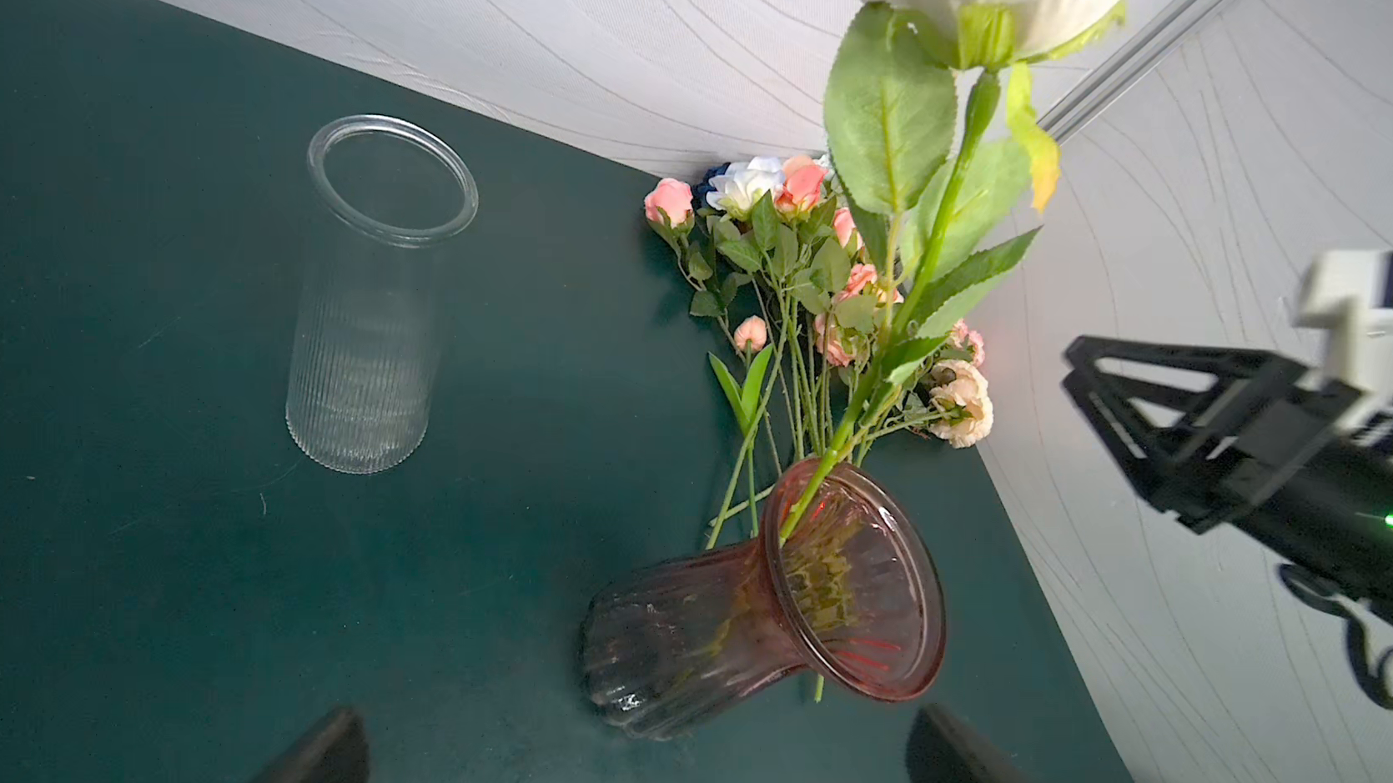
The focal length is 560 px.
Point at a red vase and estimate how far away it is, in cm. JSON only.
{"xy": [703, 628], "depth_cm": 27.9}
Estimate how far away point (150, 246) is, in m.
0.367
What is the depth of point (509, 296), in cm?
49.1
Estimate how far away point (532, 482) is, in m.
0.423
